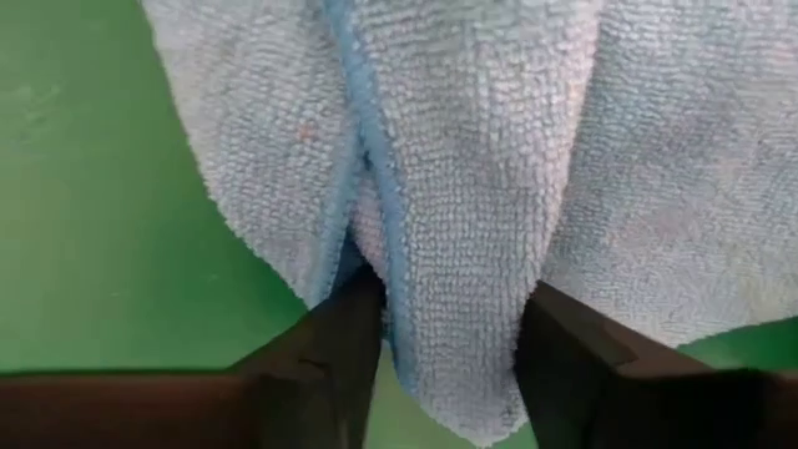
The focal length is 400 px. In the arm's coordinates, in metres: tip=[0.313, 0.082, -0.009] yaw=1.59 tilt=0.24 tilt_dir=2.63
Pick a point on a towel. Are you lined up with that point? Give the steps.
Towel: at (486, 144)
Where the gripper would land: (437, 292)
Offset right in the picture ≈ 0.003 m
Offset up in the picture ≈ 0.038 m
Picture right, in the arm's axes = (cos(yaw), sin(yaw)) = (cos(1.59), sin(1.59)) = (-0.019, 1.000)
Picture up, in the arm's axes = (-sin(yaw), cos(yaw)) = (-1.000, -0.019)
Move = offset right × picture right + offset up × picture up = 0.003 × (-0.019, 1.000) + 0.038 × (-1.000, -0.019) = (-0.038, 0.002) m
Target = tip + move = (0.313, 0.082) + (-0.038, 0.002) = (0.275, 0.084) m
Distance to move = √((-0.038)² + 0.002²) = 0.038 m
Lined up (within 0.02 m)? 0.038 ≥ 0.02, so no
